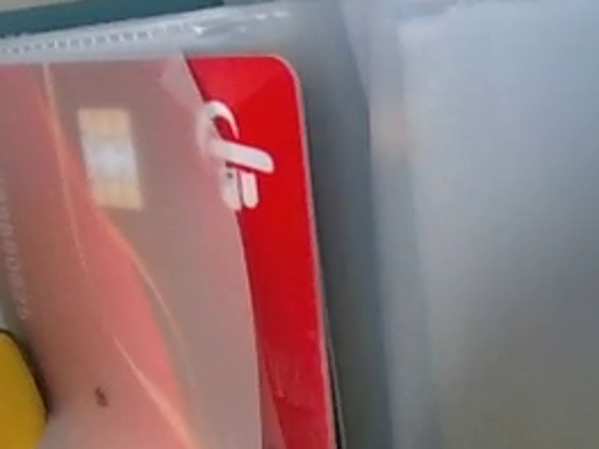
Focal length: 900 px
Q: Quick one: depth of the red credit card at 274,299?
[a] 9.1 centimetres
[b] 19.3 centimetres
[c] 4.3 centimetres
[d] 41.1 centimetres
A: a
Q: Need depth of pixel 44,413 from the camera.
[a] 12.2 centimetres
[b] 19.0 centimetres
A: a
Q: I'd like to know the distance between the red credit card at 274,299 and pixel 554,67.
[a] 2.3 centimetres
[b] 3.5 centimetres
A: b
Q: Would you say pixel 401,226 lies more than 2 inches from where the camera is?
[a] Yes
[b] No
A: a
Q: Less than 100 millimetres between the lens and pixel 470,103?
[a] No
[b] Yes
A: b
